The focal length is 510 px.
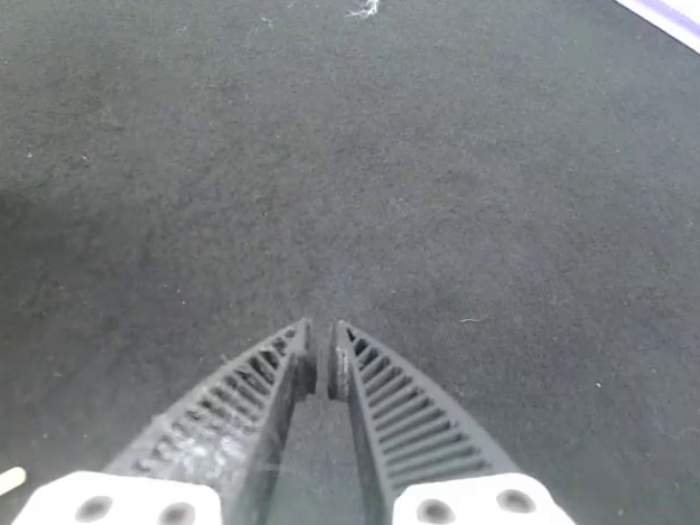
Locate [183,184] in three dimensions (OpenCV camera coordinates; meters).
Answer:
(-0.074, -0.035, 0.225)

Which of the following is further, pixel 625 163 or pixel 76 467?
pixel 625 163

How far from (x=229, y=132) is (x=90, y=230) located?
74 mm

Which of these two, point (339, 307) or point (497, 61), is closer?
point (339, 307)

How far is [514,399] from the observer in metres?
0.173

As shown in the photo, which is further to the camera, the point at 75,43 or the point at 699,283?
the point at 75,43

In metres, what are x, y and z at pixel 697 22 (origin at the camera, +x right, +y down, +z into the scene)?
(0.169, -0.117, 0.246)

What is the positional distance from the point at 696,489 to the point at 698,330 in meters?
0.054

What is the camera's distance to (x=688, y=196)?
0.670ft

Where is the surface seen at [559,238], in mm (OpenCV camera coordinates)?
(82, -9, 199)

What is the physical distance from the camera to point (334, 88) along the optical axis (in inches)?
9.66

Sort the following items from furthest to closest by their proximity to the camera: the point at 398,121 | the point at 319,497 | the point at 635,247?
the point at 398,121, the point at 635,247, the point at 319,497

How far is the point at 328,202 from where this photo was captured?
21.5 cm

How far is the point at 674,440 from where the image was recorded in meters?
0.164

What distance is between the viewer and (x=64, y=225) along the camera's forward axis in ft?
0.715

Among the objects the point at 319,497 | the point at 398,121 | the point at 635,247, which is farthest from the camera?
the point at 398,121

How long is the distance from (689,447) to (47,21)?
1.187 ft

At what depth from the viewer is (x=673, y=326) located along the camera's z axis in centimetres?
18.1

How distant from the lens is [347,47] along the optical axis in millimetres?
259

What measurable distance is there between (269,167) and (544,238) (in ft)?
0.393

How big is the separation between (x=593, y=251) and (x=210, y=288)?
0.487ft

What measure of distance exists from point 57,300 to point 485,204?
0.175 meters

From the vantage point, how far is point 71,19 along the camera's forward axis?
0.932ft
